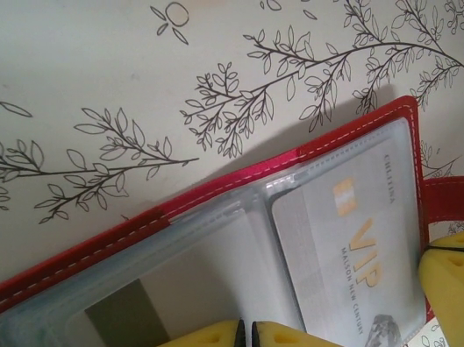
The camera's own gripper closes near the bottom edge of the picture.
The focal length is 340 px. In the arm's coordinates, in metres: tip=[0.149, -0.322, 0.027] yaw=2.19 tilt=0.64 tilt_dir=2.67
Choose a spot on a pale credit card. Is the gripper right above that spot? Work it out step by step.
Pale credit card: at (340, 225)
Where the gripper would land: (222, 315)
Offset right in the image ~ 0.037 m
Offset up in the image ~ 0.026 m
Image right, in the arm's axes = (cos(yaw), sin(yaw)) = (cos(2.19), sin(2.19)) = (-0.580, 0.814)
Image up, in the arm's axes = (-sin(yaw), cos(yaw)) = (-0.814, -0.580)
Move = offset right * image right + offset up * image up = 0.037 * (-0.580, 0.814) + 0.026 * (-0.814, -0.580) = (-0.043, 0.015) m
Goal = tip + move = (0.149, -0.322) + (-0.043, 0.015) = (0.106, -0.307) m
Distance to move = sqrt((-0.043)**2 + 0.015**2) = 0.046 m
Lined up (within 0.02 m)? 0.046 >= 0.02, so no
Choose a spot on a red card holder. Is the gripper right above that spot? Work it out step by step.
Red card holder: at (455, 197)
Where the gripper would land: (222, 315)
Offset right in the image ~ 0.105 m
Offset up in the image ~ 0.030 m
Image right, in the arm's axes = (cos(yaw), sin(yaw)) = (cos(2.19), sin(2.19)) = (-0.580, 0.814)
Image up, in the arm's axes = (-sin(yaw), cos(yaw)) = (-0.814, -0.580)
Move = offset right * image right + offset up * image up = 0.105 * (-0.580, 0.814) + 0.030 * (-0.814, -0.580) = (-0.085, 0.068) m
Goal = tip + move = (0.149, -0.322) + (-0.085, 0.068) = (0.064, -0.254) m
Distance to move = sqrt((-0.085)**2 + 0.068**2) = 0.109 m
Lined up (within 0.02 m)? 0.109 >= 0.02, so no
